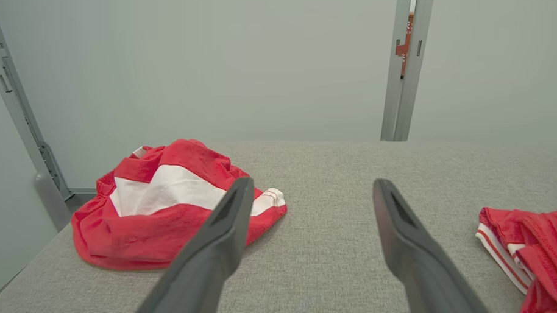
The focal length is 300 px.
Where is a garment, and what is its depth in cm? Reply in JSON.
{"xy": [137, 223], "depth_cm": 23.9}
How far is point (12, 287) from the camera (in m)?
0.258
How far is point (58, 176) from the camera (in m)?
0.876
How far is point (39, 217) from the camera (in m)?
0.645
